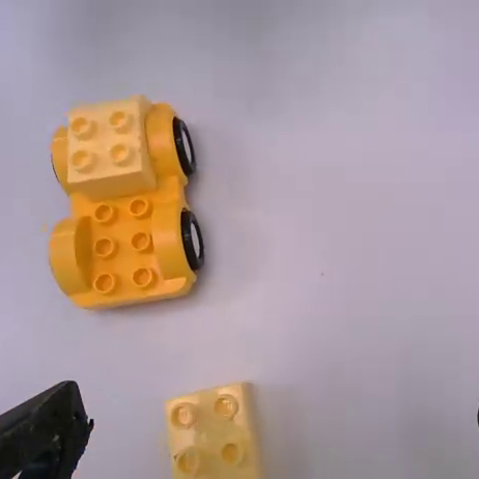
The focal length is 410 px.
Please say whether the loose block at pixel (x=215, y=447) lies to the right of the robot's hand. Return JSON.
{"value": false}
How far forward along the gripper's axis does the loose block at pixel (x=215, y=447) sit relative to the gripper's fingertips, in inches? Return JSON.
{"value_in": 1.3}
